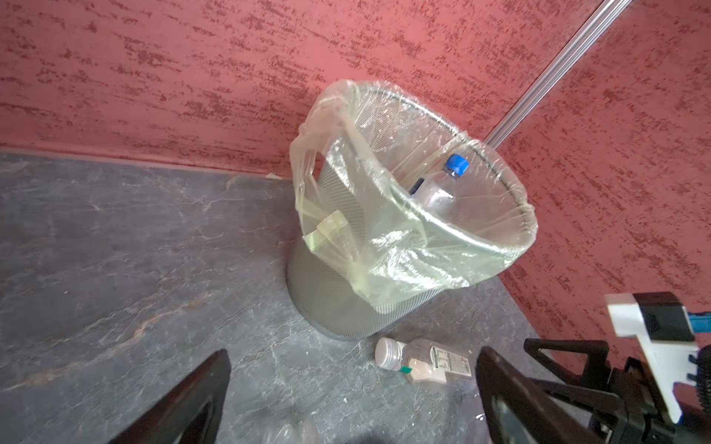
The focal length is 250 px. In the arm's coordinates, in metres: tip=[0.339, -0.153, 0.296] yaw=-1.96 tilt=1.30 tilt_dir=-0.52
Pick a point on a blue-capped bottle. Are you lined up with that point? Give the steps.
Blue-capped bottle: pixel (433, 191)
Going straight down, the gripper lands: below the image
Offset right in the image ≈ 0.176 m
Offset up in the image ≈ 0.272 m
Image right, in the arm's axes = (cos(yaw), sin(yaw)) = (cos(-1.96), sin(-1.96)) = (-0.379, -0.925)
Image up, in the arm's axes = (-sin(yaw), cos(yaw)) = (0.925, -0.379)
Move = offset right * image right + offset up * image up = 0.176 * (-0.379, -0.925) + 0.272 * (0.925, -0.379) = (0.185, -0.266) m
Target = tip + move = (0.339, -0.153) + (0.185, -0.266) = (0.524, -0.419) m
Length of the move = sqrt(0.185^2 + (-0.266)^2) = 0.324 m
Lined up (within 0.02 m)? 0.324 >= 0.02, so no
